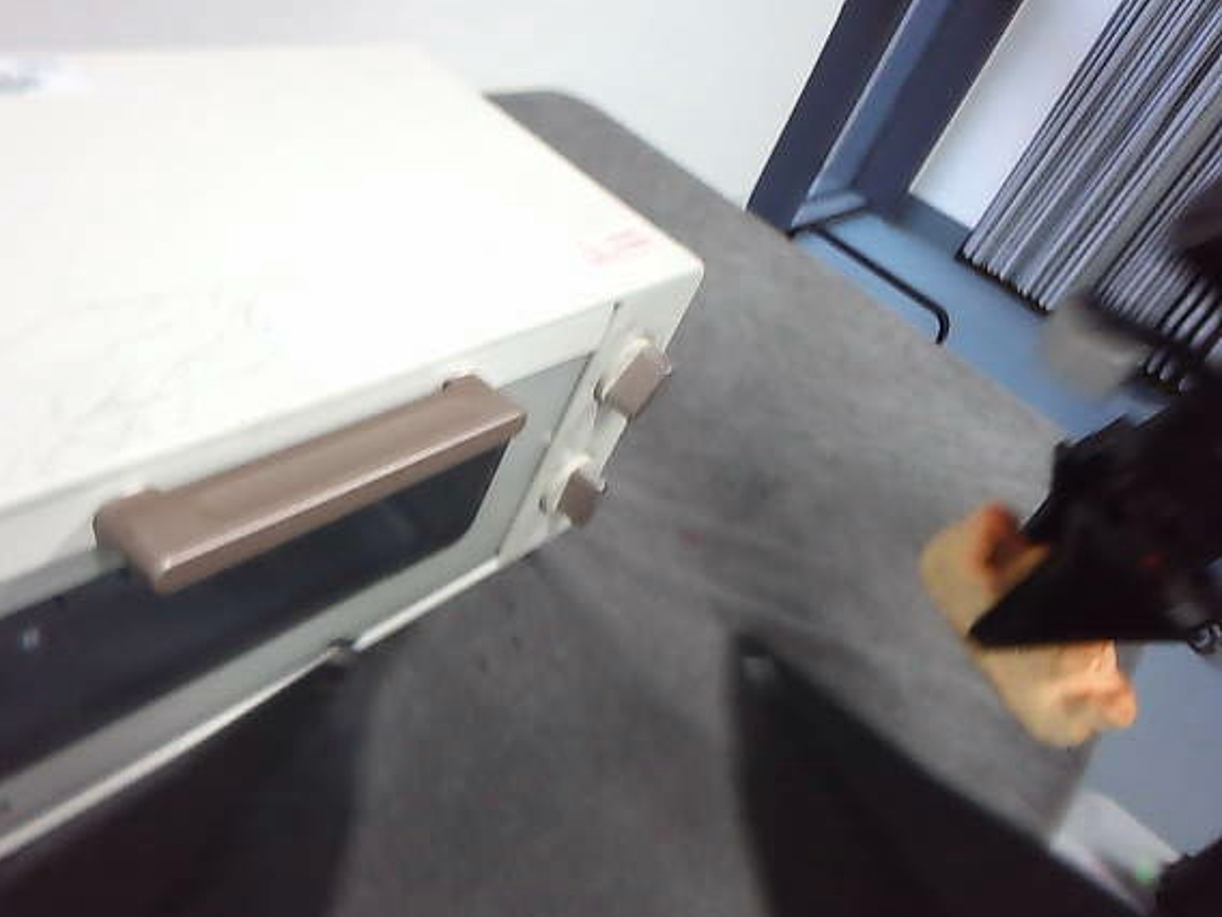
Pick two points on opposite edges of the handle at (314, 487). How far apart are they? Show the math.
Actual span ≈ 2.4 cm
Edges: (299, 444), (326, 521)
Apparent span = √((326 - 299)² + (521 - 444)²) = 82 px
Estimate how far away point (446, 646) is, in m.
0.482
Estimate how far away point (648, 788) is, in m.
0.463
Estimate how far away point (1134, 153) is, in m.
2.664
